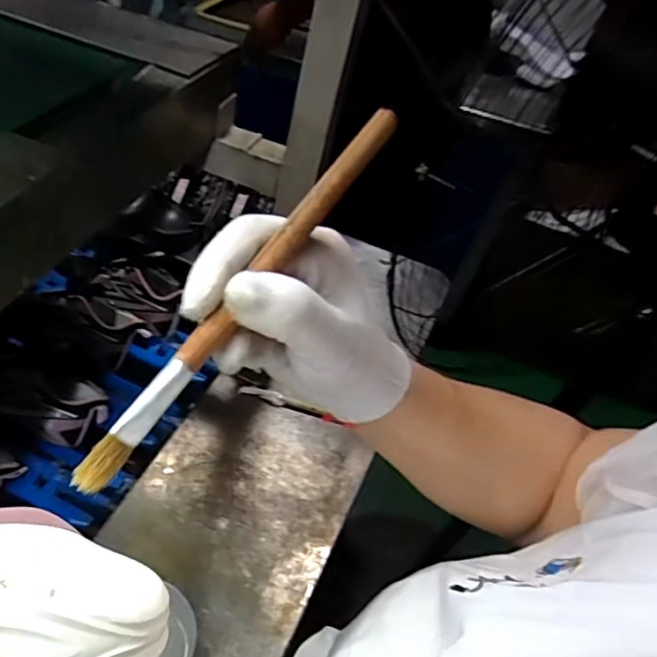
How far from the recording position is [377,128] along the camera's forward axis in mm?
244

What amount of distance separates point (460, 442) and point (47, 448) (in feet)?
1.854

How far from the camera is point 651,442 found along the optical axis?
0.291 metres

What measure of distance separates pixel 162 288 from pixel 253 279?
688 mm

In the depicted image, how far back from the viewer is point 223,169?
0.660 meters

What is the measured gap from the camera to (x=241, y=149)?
650 mm

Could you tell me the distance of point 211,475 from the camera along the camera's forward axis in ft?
2.229

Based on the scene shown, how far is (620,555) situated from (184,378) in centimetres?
19.9

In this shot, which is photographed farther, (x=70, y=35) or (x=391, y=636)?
(x=70, y=35)

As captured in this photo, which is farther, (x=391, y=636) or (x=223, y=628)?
(x=223, y=628)

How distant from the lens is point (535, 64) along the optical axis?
71.98 inches

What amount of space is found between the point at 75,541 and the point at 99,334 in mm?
620

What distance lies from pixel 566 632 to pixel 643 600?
0.029 metres

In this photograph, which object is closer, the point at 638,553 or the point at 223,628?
the point at 638,553

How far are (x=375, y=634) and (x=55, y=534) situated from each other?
0.176 metres

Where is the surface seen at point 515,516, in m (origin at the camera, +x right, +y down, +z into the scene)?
(0.116, 0.124, 0.391)

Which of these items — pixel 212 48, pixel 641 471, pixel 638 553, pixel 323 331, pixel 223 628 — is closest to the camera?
pixel 323 331

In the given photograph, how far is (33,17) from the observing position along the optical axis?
1.918 ft

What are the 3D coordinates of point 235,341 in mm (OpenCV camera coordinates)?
(-39, 6, 235)

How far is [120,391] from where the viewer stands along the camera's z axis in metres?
0.818

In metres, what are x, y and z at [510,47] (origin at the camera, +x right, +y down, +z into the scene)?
(0.461, -0.748, 1.824)

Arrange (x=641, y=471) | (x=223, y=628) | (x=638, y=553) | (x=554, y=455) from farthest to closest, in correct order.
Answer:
(x=223, y=628) > (x=554, y=455) > (x=641, y=471) > (x=638, y=553)

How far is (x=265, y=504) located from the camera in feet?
2.189
